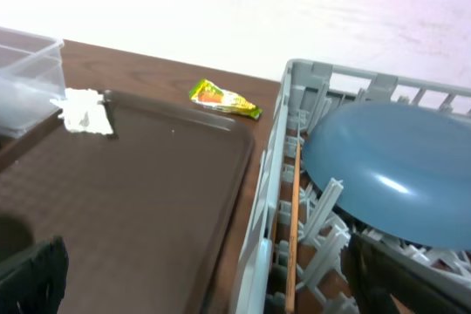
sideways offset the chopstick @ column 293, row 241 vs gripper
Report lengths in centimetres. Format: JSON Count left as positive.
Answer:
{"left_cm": -8.9}
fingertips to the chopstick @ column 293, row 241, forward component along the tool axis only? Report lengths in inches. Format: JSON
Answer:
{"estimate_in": 5.7}
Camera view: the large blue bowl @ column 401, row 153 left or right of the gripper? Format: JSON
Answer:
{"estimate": "right"}
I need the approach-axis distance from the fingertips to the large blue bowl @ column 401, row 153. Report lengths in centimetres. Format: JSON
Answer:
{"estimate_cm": 17.2}
